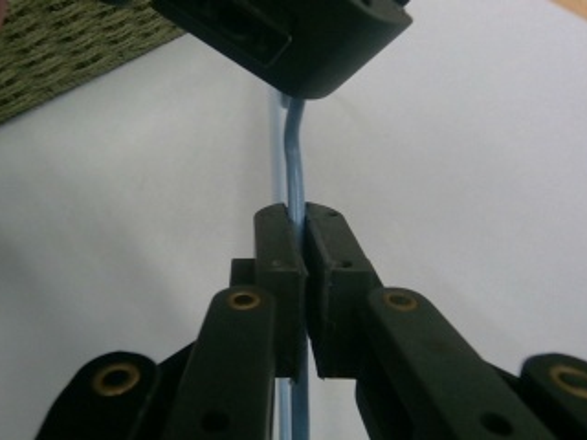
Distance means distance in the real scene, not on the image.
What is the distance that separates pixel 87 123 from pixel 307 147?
14.9 cm

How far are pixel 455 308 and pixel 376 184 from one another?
8.5cm

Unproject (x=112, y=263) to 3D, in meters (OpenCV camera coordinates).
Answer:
(-0.102, 0.024, 0.218)

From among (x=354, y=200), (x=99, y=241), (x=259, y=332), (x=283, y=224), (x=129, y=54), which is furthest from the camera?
(x=129, y=54)

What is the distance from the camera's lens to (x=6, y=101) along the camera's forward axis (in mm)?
242

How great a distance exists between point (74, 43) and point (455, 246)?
0.272 meters

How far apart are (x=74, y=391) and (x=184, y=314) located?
163 millimetres

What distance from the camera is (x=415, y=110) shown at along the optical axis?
0.286 meters

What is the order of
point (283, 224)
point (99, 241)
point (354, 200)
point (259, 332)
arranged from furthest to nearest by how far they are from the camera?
1. point (354, 200)
2. point (99, 241)
3. point (283, 224)
4. point (259, 332)

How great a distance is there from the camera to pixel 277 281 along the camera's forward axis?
0.257ft

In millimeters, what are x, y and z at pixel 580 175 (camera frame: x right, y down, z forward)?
(183, -29, 272)

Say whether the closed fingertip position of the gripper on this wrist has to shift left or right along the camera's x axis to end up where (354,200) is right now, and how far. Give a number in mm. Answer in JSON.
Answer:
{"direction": "right", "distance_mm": 38}

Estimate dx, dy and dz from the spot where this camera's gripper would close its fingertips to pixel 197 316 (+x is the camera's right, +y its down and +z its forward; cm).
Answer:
(-5.0, 4.5, 9.7)

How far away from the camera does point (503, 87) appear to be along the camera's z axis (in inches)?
11.88

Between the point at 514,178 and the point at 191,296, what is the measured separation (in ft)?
0.701

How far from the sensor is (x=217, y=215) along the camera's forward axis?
0.776 ft

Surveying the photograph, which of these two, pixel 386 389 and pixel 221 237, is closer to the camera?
pixel 386 389

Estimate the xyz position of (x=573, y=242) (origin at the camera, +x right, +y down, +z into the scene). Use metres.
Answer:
(0.164, 0.013, 0.249)

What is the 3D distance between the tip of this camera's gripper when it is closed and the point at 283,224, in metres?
0.015

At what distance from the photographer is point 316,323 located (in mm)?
84

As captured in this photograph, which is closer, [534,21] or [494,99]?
[494,99]

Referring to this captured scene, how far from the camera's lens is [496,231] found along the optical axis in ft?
0.814

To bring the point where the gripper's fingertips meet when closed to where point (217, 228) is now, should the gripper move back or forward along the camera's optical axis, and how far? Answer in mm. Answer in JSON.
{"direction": "forward", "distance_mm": 120}

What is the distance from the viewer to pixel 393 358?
0.063 meters

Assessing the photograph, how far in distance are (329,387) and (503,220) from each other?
146 mm

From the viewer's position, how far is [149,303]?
210 mm

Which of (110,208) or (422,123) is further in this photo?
(422,123)
